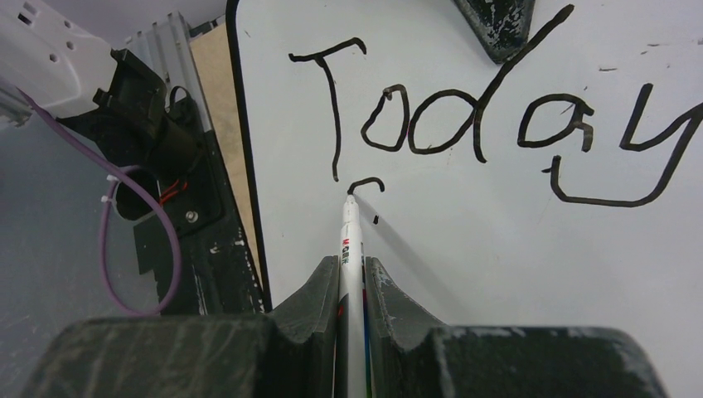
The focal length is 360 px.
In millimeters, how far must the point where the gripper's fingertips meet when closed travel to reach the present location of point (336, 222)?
62

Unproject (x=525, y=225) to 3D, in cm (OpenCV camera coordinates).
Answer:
(7.5, 0.9, 16.1)

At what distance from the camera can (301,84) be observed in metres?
0.179

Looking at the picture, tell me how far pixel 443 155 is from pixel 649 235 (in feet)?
0.287

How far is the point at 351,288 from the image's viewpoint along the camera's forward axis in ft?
0.383

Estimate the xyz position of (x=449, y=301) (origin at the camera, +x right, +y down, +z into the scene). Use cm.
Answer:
(4.9, 5.2, 19.4)

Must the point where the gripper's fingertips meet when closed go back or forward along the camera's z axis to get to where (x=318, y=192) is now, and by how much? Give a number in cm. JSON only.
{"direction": "forward", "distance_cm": 5.5}

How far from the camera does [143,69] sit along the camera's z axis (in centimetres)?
35.0

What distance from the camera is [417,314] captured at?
87 mm

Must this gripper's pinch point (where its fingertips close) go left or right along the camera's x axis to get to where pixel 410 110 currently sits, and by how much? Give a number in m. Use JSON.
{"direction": "right", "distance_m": 0.026}

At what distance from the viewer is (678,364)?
0.156 meters

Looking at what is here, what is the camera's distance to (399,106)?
164 millimetres

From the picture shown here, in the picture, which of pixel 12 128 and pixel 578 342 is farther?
pixel 12 128

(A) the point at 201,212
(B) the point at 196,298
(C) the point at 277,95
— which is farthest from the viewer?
(A) the point at 201,212

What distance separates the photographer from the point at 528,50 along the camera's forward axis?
5.31 inches

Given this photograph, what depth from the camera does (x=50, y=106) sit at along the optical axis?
11.70 inches

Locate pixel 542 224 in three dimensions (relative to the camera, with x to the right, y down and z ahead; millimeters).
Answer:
(81, 9, 158)

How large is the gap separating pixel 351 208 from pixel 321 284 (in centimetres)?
6.9

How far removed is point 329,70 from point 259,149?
0.065 metres

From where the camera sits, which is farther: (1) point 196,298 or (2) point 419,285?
(1) point 196,298

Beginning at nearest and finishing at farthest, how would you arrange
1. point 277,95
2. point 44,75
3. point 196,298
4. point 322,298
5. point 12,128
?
point 322,298, point 277,95, point 44,75, point 196,298, point 12,128

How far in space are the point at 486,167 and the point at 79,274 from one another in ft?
1.619

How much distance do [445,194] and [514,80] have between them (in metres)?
0.057

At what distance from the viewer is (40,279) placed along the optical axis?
0.450 m

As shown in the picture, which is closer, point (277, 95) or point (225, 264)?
point (277, 95)

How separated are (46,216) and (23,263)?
65mm

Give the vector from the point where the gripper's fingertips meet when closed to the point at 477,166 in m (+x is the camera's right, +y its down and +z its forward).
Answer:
(0.055, -0.043, 0.012)
